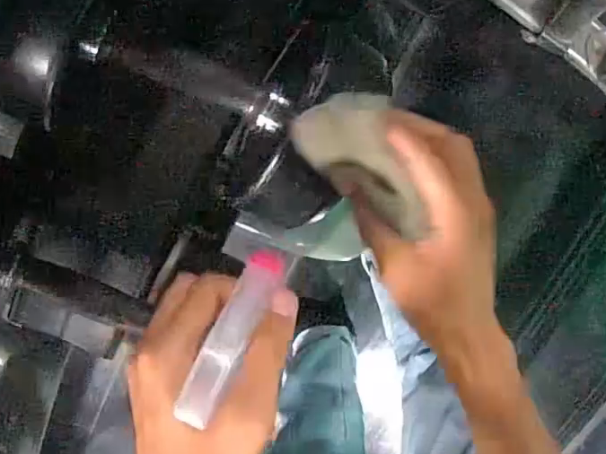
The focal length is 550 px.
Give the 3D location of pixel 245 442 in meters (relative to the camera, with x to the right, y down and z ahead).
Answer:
(-0.025, 0.094, 0.226)

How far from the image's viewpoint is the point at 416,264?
29.9 centimetres

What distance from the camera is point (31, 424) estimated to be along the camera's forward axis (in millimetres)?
825

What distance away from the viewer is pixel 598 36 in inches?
32.06

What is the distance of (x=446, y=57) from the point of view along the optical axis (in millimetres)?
913

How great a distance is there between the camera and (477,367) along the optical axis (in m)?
0.302

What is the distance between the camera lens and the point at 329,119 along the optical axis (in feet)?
0.951

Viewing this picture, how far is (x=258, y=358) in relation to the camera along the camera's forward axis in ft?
0.778

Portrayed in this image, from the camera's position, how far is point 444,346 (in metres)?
0.304

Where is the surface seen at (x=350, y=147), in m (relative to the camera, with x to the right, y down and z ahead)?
(0.025, -0.042, 0.291)

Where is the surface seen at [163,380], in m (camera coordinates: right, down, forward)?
(-0.063, 0.069, 0.236)

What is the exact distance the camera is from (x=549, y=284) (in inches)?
40.37
